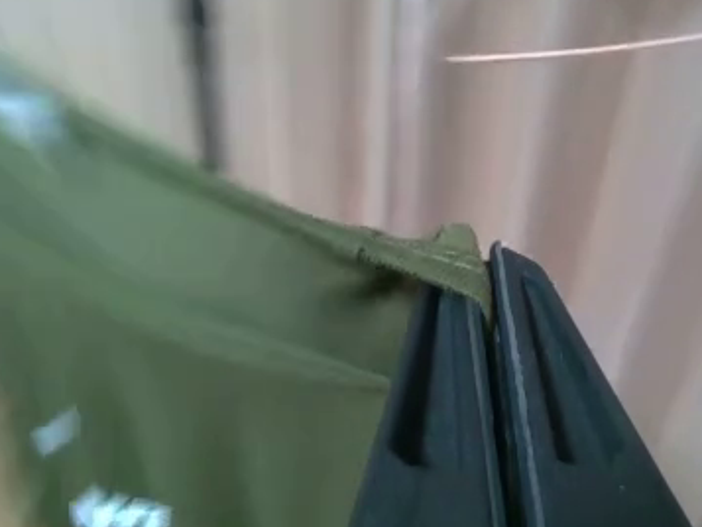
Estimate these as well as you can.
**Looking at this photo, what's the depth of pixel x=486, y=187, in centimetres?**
around 86 centimetres

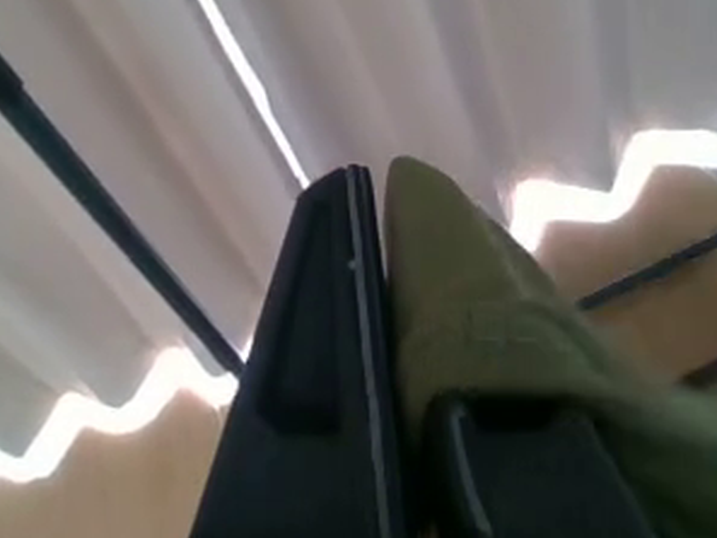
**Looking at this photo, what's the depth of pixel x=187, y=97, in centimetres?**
around 88 centimetres

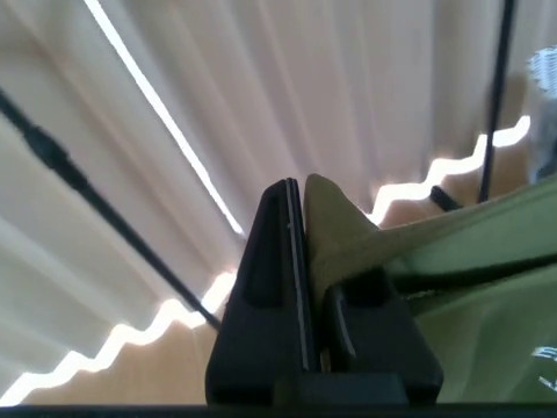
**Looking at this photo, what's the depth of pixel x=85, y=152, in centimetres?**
around 78 centimetres

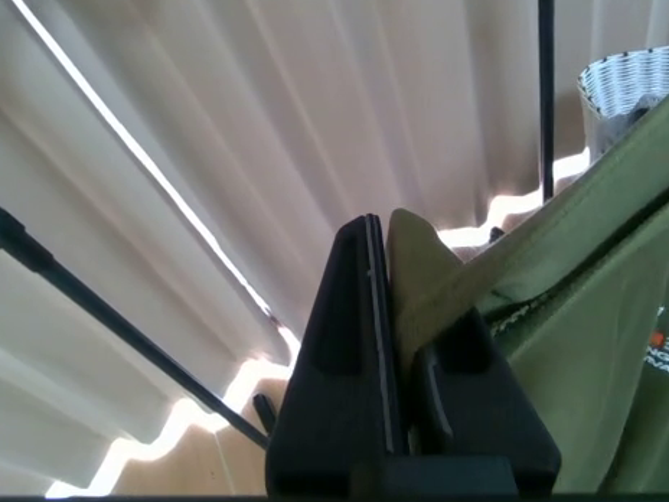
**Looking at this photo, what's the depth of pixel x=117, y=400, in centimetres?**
around 110 centimetres

